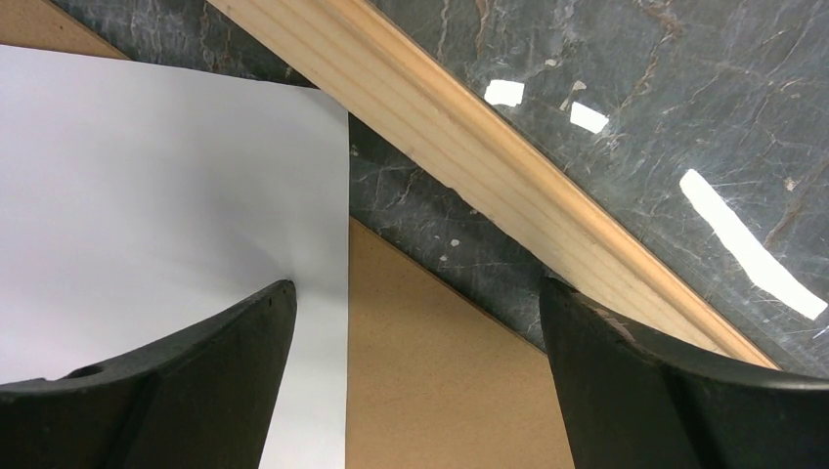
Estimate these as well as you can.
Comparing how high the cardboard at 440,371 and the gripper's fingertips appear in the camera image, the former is lower.
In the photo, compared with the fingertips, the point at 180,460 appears lower.
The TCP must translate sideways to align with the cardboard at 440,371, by 1.0 centimeters right.
